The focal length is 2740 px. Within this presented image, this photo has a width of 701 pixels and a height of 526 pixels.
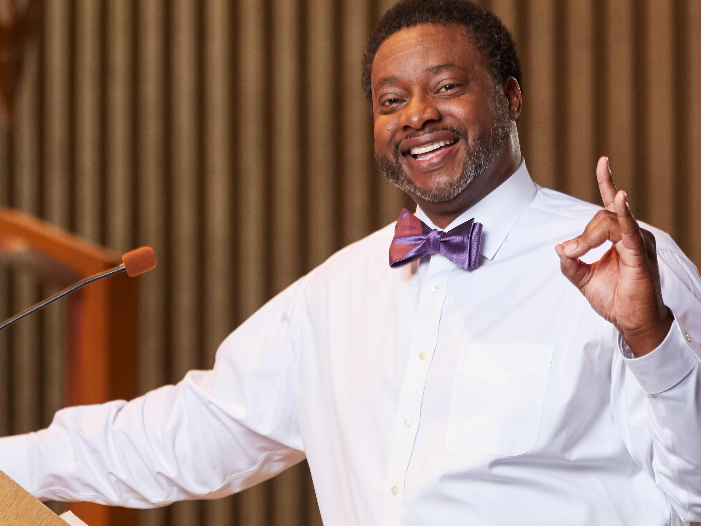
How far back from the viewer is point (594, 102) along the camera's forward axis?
1069cm

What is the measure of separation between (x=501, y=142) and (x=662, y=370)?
3.42 feet

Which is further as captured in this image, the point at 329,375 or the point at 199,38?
the point at 199,38

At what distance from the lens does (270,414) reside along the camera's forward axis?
4197 millimetres

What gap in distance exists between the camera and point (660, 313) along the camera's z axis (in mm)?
3017

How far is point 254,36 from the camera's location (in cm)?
1138

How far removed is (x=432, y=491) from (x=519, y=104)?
3.12ft

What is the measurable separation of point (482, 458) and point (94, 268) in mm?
2770

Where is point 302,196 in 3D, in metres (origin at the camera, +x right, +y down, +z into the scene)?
(-0.20, -0.27, 11.28)

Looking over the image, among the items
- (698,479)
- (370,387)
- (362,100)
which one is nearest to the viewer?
(698,479)

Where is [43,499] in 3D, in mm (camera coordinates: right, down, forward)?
(-610, 469, 5430)

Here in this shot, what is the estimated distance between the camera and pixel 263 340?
167 inches

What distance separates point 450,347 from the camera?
3.72m

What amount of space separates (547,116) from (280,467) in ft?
21.2

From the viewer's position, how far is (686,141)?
1056 centimetres

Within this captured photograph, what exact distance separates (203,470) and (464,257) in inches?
24.2

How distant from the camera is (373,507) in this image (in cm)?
369

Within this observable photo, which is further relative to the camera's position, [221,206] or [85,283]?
[221,206]

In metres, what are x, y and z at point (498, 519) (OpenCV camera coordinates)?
(0.19, 0.32, 3.45)

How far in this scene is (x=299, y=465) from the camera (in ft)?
36.2

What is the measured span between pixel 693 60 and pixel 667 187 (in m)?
0.50

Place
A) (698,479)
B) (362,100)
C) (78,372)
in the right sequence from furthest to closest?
1. (362,100)
2. (78,372)
3. (698,479)

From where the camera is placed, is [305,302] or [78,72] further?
[78,72]
